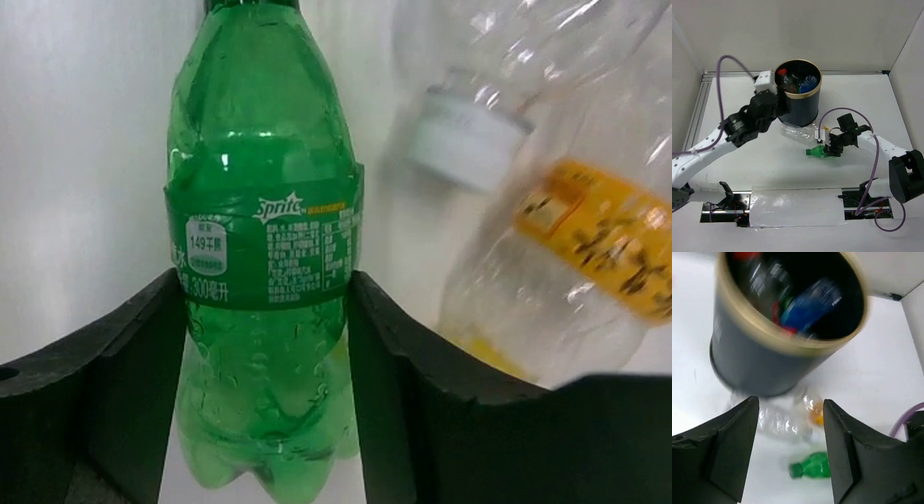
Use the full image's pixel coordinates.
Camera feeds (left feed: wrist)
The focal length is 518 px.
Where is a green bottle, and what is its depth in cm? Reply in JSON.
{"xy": [262, 167], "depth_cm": 11.8}
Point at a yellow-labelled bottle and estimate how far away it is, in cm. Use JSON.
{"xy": [598, 239], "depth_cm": 14.3}
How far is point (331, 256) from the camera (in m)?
0.128
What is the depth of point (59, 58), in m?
0.167
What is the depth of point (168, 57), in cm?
16.9
